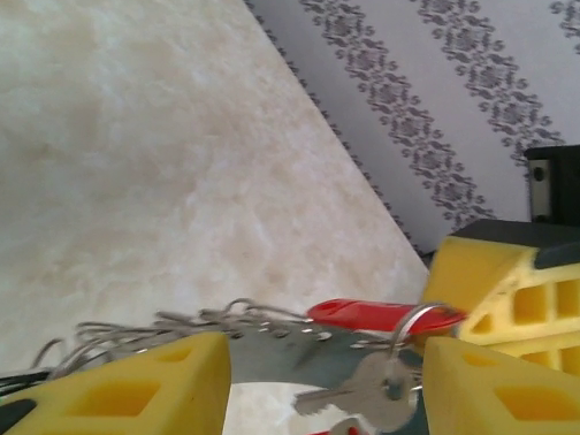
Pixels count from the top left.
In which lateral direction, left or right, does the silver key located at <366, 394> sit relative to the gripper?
right
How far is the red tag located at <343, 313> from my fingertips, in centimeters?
3
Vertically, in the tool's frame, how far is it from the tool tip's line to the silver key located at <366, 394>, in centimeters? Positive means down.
+3
